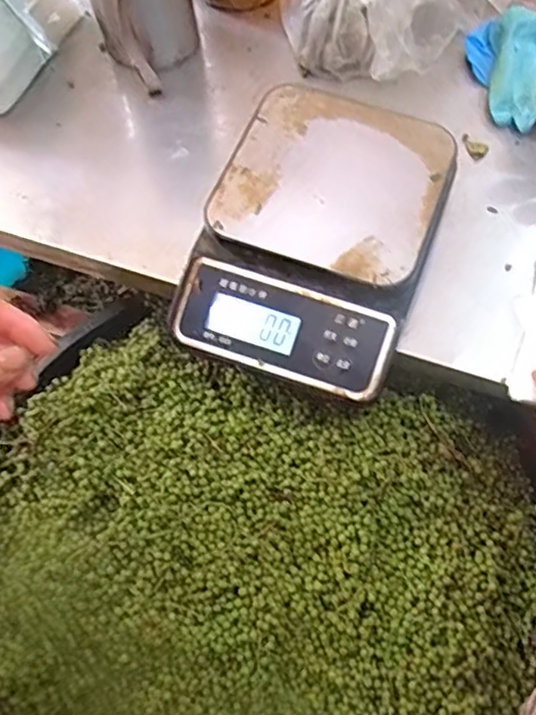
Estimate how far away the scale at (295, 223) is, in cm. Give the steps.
Edge pixels: (361, 102), (267, 375)
Real span: about 20.5 cm
Span in the image = sqrt((361 - 267)^2 + (375 - 102)^2) = 289 px
Focal length: about 580 px
Distance from the camera = focal length * real span / span in the image = 580 * 20.5 / 289 = 41.1 cm
